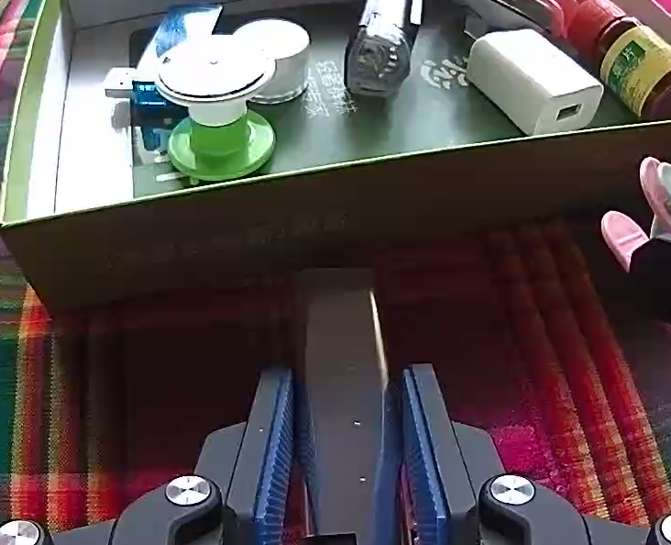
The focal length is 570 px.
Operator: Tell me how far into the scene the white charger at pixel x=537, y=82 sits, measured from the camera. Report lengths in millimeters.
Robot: 171
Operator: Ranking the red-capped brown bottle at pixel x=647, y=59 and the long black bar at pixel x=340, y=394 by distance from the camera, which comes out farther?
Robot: red-capped brown bottle
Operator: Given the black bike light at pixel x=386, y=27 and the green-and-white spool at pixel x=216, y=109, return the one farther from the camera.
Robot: black bike light
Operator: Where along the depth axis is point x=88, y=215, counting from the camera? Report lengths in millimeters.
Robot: 114
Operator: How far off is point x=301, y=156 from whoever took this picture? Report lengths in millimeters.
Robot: 173
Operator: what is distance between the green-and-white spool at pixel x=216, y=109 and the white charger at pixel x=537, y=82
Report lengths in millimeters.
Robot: 104
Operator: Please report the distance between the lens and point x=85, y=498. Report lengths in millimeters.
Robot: 113
